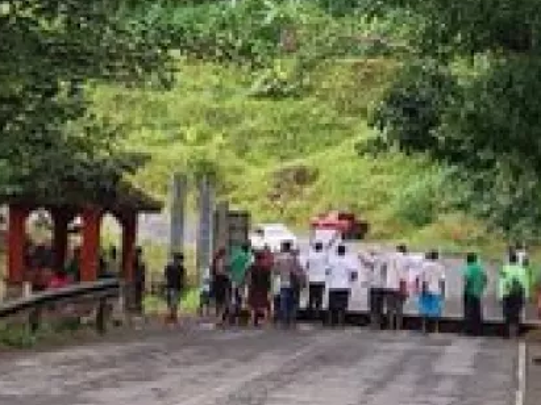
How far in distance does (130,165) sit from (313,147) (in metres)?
41.5

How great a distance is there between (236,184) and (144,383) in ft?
159

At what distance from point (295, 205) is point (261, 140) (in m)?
7.81

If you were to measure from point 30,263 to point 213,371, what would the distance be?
12508 mm

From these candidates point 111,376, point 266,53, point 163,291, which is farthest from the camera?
point 266,53

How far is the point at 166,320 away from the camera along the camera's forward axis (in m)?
33.0

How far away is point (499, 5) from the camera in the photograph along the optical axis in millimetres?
20790

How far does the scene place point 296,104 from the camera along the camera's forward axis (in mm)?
76929

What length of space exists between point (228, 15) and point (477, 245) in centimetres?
2152

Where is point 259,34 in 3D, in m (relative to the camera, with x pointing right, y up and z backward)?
(-0.49, 7.84, -74.51)

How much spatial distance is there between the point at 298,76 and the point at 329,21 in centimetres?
352

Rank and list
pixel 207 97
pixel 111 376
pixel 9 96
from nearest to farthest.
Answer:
pixel 111 376 → pixel 9 96 → pixel 207 97

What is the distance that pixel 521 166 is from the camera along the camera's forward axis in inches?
1234

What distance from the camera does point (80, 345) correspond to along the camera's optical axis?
2462cm

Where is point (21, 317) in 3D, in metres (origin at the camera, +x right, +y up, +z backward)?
(-4.21, -1.95, -26.89)

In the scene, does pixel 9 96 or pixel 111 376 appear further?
pixel 9 96

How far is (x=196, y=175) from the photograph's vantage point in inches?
2486

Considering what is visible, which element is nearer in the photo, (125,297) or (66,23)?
(66,23)

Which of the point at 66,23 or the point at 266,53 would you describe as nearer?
the point at 66,23

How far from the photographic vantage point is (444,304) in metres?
36.6

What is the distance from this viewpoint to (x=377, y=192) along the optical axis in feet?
216

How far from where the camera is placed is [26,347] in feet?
77.8

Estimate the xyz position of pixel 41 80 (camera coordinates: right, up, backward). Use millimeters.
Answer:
(-3185, 1692, -22227)
